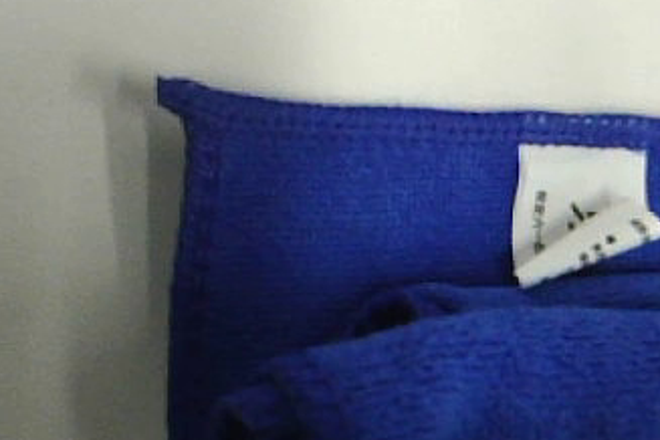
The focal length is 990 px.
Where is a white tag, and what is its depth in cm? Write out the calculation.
Pixel: (572, 212)
Endpoints: (588, 148), (588, 265)
Size in the image = 265 − 148 = 117 px
True size ≈ 2.0 cm
Depth = focal length × true size ÷ size in the image = 990 × 2.0 ÷ 117 = 16.9 cm
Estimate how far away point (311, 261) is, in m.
0.156
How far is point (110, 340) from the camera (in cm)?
14.6
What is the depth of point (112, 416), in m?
0.147
